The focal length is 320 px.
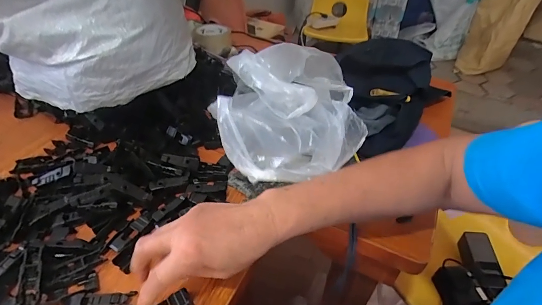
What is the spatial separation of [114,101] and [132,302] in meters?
0.283

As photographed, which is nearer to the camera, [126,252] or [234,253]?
[234,253]

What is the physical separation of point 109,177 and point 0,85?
1.276ft

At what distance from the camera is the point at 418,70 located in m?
0.596

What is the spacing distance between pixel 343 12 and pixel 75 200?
2339 mm

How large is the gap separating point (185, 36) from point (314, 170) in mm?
337

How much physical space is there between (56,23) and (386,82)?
1.700ft

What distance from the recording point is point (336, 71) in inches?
18.73

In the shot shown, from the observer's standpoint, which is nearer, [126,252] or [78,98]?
[126,252]

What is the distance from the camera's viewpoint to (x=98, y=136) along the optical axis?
0.543 meters

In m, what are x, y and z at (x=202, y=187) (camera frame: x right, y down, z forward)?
(-0.094, 0.048, 0.446)

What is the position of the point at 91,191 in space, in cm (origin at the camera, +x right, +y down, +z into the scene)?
(-23.5, 5.1, 42.7)

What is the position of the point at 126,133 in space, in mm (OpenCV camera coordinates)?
(-242, -32, 543)

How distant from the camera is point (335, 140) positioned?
0.350 m

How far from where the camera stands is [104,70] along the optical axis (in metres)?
0.442

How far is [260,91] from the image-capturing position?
0.388 metres

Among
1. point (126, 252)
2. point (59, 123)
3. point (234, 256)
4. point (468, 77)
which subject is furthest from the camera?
point (468, 77)

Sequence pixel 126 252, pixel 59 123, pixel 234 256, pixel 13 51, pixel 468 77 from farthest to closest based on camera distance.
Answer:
pixel 468 77 → pixel 59 123 → pixel 13 51 → pixel 126 252 → pixel 234 256

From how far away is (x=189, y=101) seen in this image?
0.580 metres

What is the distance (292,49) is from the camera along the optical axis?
0.422m

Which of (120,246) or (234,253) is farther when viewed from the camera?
(120,246)

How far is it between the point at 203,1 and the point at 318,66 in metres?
1.178

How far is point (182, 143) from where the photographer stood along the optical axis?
1.765 ft
